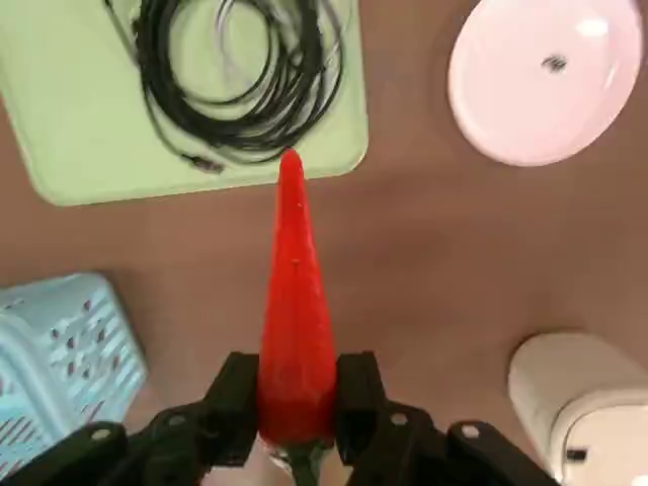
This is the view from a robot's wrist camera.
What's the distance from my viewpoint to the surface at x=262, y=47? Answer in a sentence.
The distance from the camera to the surface at x=262, y=47 is 39.8 cm.
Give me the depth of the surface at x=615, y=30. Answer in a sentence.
In camera coordinates, the surface at x=615, y=30 has a depth of 37.9 cm.
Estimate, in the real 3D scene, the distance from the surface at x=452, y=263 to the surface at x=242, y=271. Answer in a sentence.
Going straight from the surface at x=452, y=263 to the surface at x=242, y=271 covers 25.1 cm.
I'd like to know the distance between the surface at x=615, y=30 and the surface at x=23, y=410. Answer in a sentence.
In the real scene, the surface at x=615, y=30 and the surface at x=23, y=410 are separated by 63.6 cm, point to point.
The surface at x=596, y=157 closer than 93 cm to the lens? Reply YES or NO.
YES
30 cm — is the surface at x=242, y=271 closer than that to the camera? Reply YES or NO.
NO
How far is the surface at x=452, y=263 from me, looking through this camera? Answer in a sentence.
The estimated depth of the surface at x=452, y=263 from the camera is 46.6 cm.
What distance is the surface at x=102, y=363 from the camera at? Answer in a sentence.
The camera depth at the surface at x=102, y=363 is 42.2 cm.
